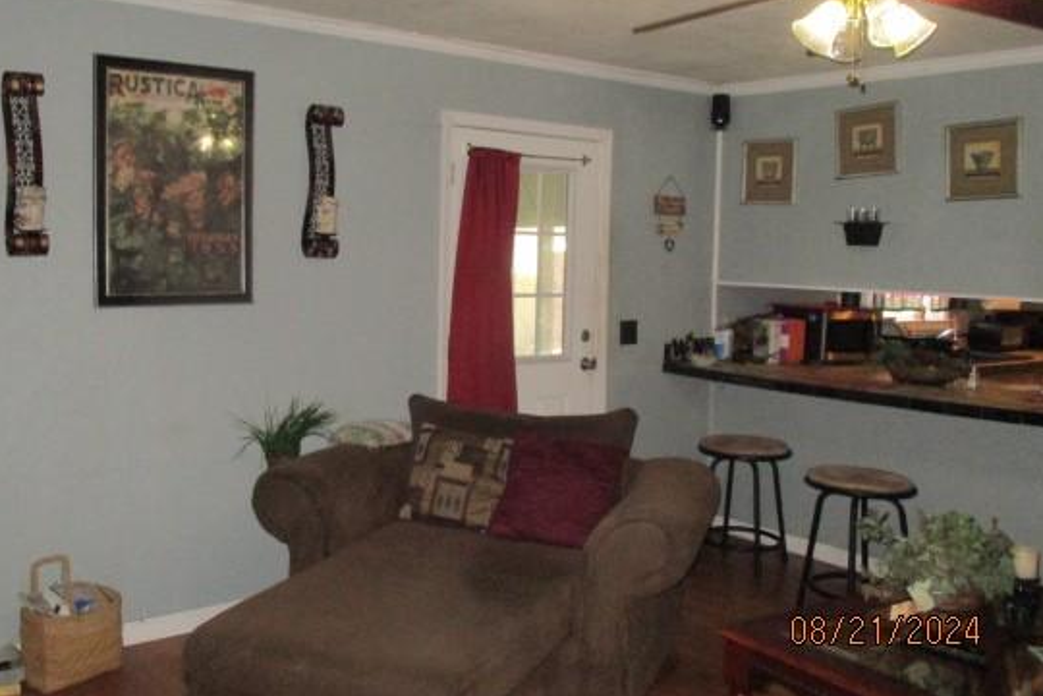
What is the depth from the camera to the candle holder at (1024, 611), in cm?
257.8
